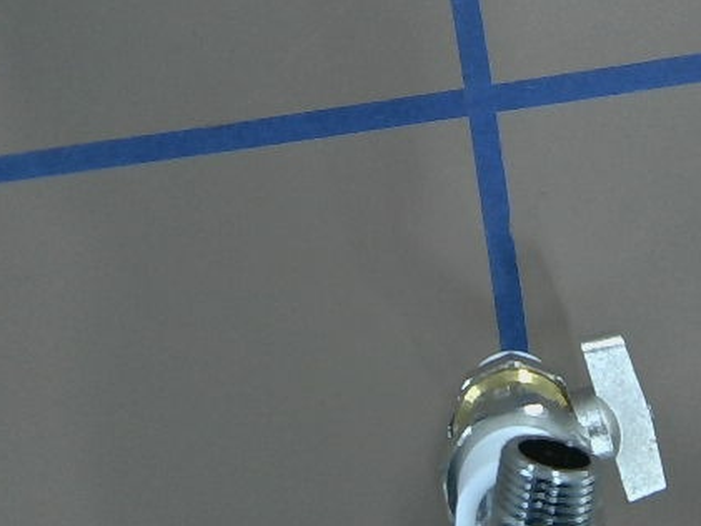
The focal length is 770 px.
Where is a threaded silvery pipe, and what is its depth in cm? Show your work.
Position in the image: (540, 515)
Edge pixels: (490, 500), (594, 505)
Apparent size = √((594 - 490)² + (505 - 500)²) = 104 px
Physical size ≈ 2.1 cm
Distance from the camera = focal length × physical size / apparent size = 770 × 2.1 / 104 = 15.5 cm
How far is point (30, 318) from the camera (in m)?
0.286
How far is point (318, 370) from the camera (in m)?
0.280
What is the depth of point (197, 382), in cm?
28.3
